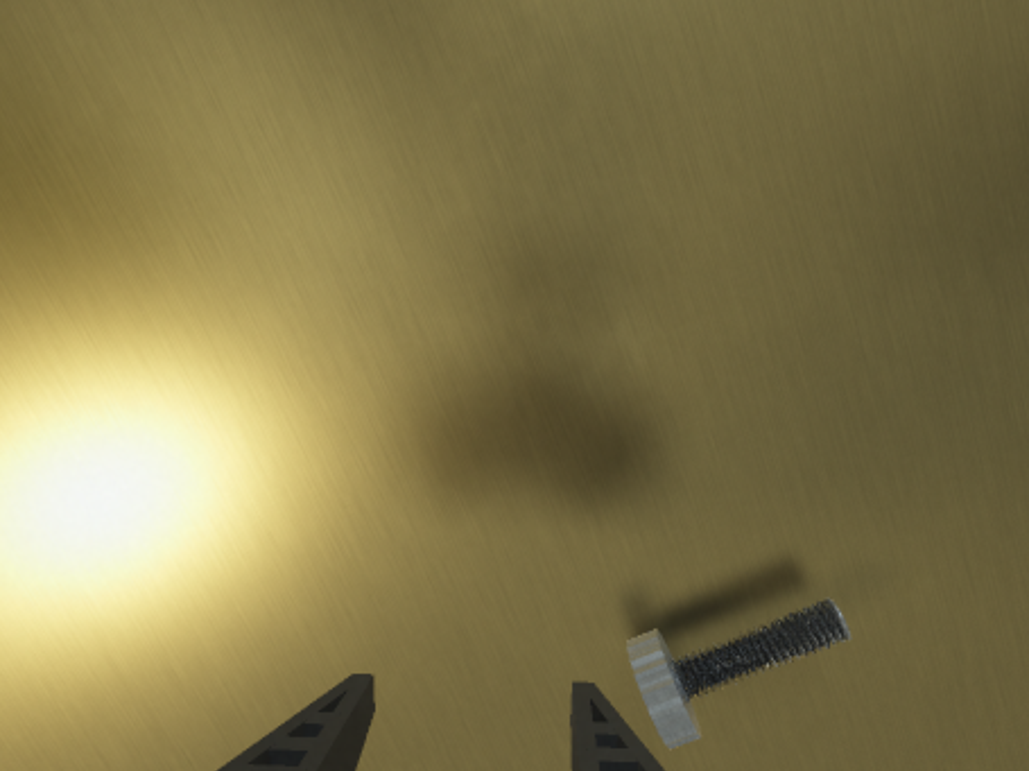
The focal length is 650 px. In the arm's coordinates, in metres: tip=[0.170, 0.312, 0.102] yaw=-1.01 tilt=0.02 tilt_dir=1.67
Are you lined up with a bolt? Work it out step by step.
Bolt: at (724, 663)
Where the gripper would land: (499, 568)
Error right in the picture ≈ 0.050 m
Error up in the picture ≈ -0.013 m
Picture right, in the arm's axes = (cos(yaw), sin(yaw)) = (cos(-1.01), sin(-1.01)) = (0.532, -0.847)
Picture up, in the arm's axes = (-sin(yaw), cos(yaw)) = (0.847, 0.532)
Move = error right · picture right + error up · picture up = 0.050 · (0.532, -0.847) + (-0.013) · (0.847, 0.532) = (0.016, -0.049) m
New position = tip + move = (0.170, 0.312) + (0.016, -0.049) = (0.186, 0.263) m
Distance to move = √(0.016² + (-0.049)²) = 0.052 m
Lined up (within 0.02 m)? 0.052 ≥ 0.02, so no
